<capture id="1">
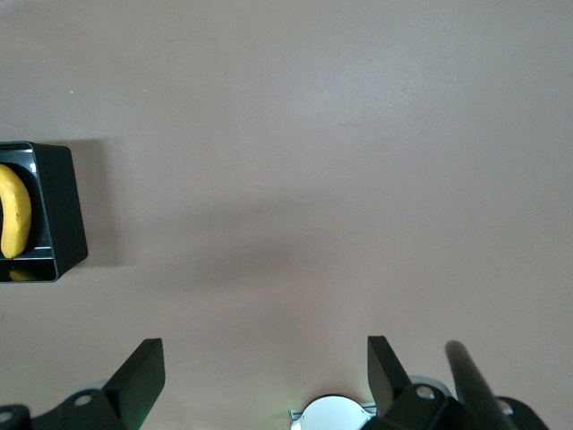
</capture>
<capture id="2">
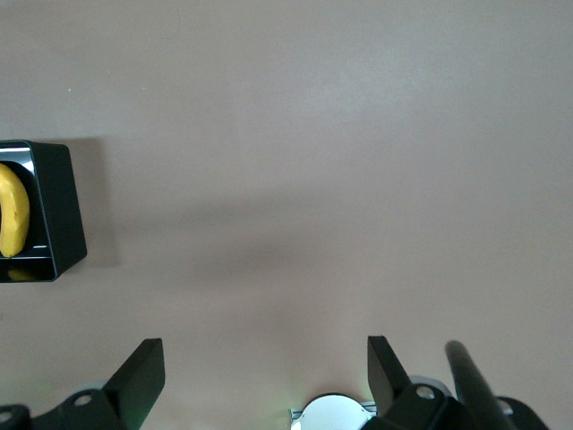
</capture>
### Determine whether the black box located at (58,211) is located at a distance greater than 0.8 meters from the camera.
no

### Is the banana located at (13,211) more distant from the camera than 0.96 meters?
no

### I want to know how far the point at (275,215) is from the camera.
0.652 meters

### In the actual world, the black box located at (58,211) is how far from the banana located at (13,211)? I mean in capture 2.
0.104 meters

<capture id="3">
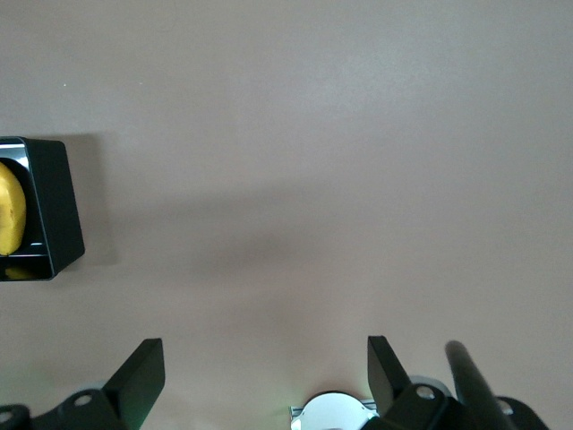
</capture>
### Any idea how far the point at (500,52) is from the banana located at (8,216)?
0.893 meters

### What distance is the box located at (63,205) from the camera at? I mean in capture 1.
0.614 meters

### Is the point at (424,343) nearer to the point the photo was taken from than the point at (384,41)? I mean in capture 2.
no

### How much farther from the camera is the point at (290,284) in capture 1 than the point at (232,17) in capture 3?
0.118 meters

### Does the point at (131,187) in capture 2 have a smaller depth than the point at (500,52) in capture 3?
no

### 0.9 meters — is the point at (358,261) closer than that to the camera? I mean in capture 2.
yes

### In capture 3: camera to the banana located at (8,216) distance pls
0.620 meters

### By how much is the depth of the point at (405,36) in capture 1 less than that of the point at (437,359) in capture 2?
0.125 meters

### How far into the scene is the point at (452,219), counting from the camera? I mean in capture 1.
0.638 meters

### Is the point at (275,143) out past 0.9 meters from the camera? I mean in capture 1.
no

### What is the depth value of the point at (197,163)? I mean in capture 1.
0.643 meters

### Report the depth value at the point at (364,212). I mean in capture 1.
0.644 meters

